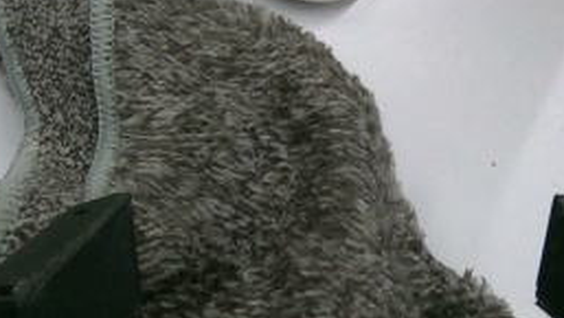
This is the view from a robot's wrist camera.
Range to the grey cloth @ column 271, row 251 (millimeters)? Roughly is fine. Leave out the unit.
122
Range to the spot at column 55, row 174 (millimeters)? Roughly is fine. Leave out the unit.
122
Range to the spot at column 402, row 218 (millimeters)? Roughly is fine. Leave out the unit.
122
Range to the spot at column 229, row 288 (millimeters)? Roughly is fine. Leave out the unit.
115
Range to the spot at column 1, row 279 (millimeters)? Roughly is fine. Leave out the unit.
62
Range to the spot at column 14, row 106 (millimeters)? Roughly is fine. Leave out the unit.
170
